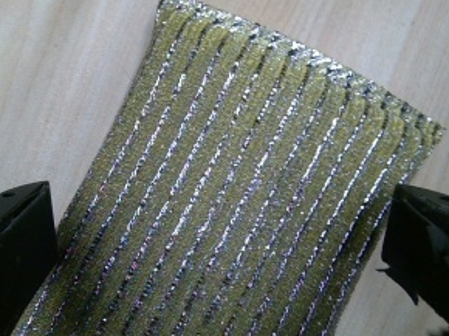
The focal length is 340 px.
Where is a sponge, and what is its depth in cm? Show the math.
Location: (233, 216)
Opposite edges: (87, 173), (348, 292)
Apparent size = √((348 − 87)² + (292 − 173)²) = 287 px
Actual size ≈ 9.2 cm
Distance = focal length × actual size / apparent size = 340 × 9.2 / 287 = 10.9 cm
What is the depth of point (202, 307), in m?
0.105
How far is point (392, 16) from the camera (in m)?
0.117
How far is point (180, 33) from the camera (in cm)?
11.1
